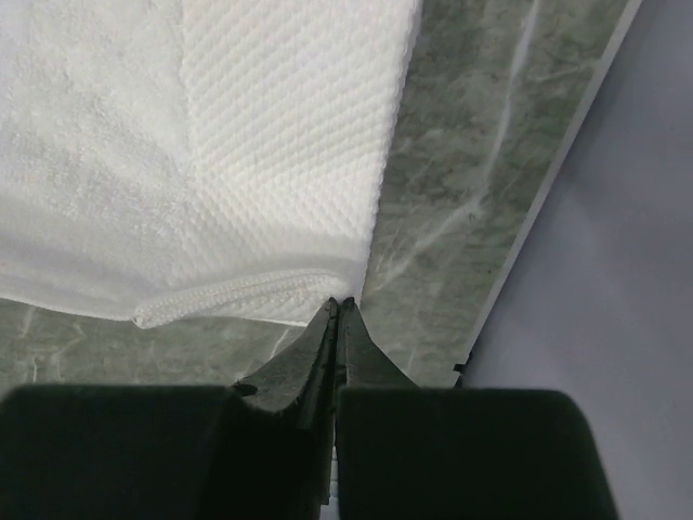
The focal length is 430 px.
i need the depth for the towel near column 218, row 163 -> 17.8 centimeters
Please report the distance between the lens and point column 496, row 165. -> 21.7 centimeters
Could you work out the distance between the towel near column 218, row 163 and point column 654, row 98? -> 19.4 centimeters
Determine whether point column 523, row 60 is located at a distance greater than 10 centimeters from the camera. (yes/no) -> yes
